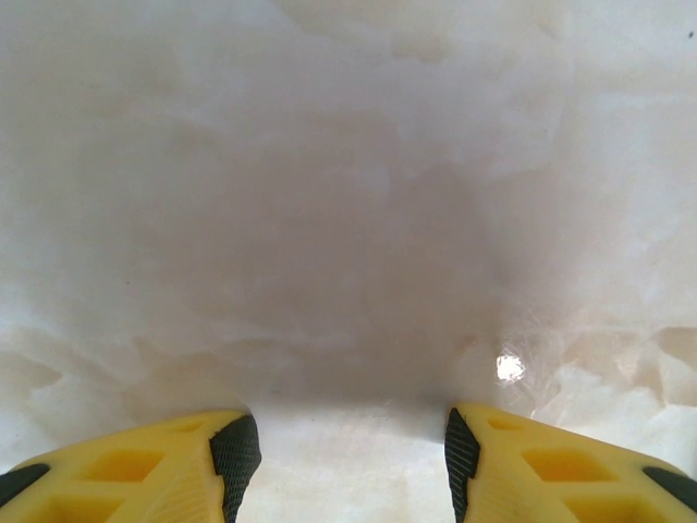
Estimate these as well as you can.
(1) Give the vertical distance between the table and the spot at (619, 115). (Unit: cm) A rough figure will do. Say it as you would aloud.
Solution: zero centimetres
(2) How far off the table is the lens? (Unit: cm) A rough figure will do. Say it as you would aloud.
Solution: seven centimetres
